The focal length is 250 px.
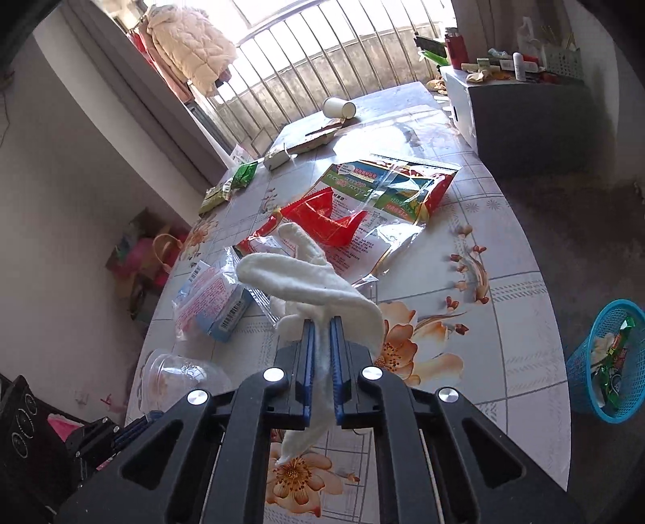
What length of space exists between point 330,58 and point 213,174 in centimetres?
140.1

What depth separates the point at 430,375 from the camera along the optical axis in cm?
15.5

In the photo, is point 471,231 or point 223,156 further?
point 223,156

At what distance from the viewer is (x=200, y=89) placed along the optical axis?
1.22 metres

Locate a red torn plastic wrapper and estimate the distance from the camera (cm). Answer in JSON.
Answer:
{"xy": [322, 217], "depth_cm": 27.1}

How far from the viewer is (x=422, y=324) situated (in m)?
0.18

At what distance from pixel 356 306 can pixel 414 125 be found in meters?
0.40

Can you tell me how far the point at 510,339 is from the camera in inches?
5.48

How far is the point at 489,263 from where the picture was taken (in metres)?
0.18

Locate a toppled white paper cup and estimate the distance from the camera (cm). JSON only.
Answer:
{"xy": [338, 108], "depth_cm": 58.4}

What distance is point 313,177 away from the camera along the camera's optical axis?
15.32 inches

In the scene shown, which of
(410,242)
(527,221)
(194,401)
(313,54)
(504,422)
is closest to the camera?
(194,401)

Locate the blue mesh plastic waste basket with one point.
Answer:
(581, 362)

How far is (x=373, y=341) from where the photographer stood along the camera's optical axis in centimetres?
12.5

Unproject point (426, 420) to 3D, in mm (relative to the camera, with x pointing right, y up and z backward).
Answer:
(33, -47, -62)

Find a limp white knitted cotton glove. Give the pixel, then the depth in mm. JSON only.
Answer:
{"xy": [298, 277], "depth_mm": 129}

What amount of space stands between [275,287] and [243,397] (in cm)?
6.3

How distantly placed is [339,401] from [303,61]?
7.446 feet

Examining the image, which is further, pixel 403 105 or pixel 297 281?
pixel 403 105

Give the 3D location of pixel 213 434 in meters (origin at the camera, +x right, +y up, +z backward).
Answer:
(-0.034, -0.052, -0.060)

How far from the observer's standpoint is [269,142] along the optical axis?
81.29 inches
